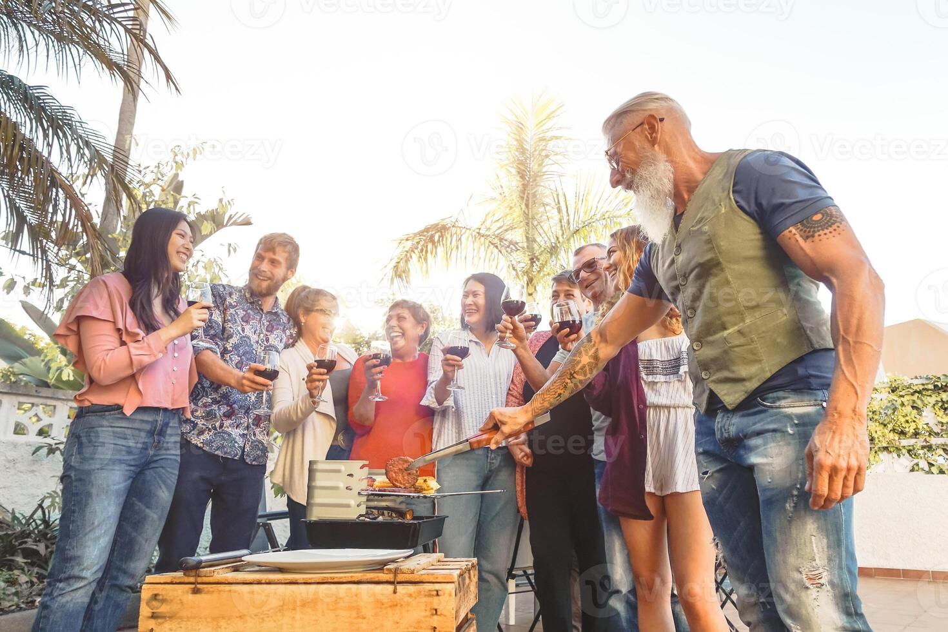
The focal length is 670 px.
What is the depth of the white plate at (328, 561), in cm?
143.8
